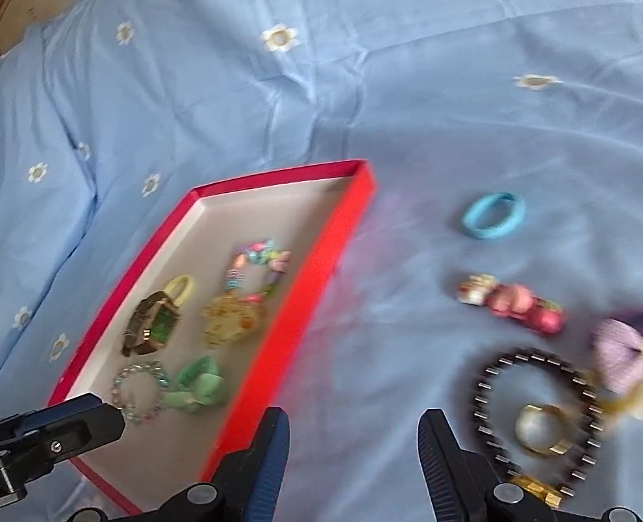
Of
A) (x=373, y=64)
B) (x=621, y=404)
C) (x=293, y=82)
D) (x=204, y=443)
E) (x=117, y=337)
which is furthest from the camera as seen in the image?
(x=293, y=82)

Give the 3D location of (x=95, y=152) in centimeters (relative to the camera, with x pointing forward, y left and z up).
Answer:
(72.9, 47.6, 24.2)

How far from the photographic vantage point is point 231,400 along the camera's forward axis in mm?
221

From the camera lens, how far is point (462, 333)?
0.605 feet

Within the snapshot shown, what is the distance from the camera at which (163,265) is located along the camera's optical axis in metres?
0.38

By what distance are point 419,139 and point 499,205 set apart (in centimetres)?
11.5

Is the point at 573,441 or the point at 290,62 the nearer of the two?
the point at 573,441

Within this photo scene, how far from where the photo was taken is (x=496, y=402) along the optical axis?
0.15 m

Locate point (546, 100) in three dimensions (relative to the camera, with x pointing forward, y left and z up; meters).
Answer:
(0.284, -0.187, 0.145)

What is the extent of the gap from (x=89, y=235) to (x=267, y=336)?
660mm

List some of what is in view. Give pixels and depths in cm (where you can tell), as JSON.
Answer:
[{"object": "red bead clip", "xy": [514, 303], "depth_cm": 17.2}, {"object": "dark bead bracelet", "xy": [536, 422]}, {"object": "blue flowered bedspread", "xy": [406, 65], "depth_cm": 42.3}, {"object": "blue hair ring", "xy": [494, 215]}, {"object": "red box", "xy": [335, 253], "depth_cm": 26.5}]

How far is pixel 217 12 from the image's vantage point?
483 millimetres

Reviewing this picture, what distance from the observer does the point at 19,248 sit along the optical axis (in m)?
0.63

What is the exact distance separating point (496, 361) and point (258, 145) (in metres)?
0.43

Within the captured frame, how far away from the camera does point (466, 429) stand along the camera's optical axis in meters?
0.15

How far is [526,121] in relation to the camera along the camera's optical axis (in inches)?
10.78

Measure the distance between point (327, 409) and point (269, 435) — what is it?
0.10 meters

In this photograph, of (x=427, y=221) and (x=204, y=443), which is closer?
(x=204, y=443)
